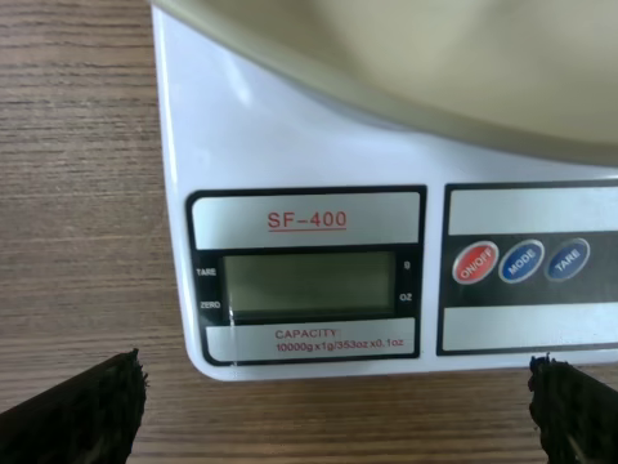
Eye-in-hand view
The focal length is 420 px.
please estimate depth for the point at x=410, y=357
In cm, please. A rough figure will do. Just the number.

13

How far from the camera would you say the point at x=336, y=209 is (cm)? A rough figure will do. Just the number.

12

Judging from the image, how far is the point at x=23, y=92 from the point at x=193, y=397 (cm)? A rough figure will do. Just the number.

12

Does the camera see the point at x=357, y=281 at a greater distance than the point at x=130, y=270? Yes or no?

No.

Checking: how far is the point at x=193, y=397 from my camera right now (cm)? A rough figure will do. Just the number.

15

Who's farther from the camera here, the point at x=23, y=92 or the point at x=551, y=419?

point at x=23, y=92

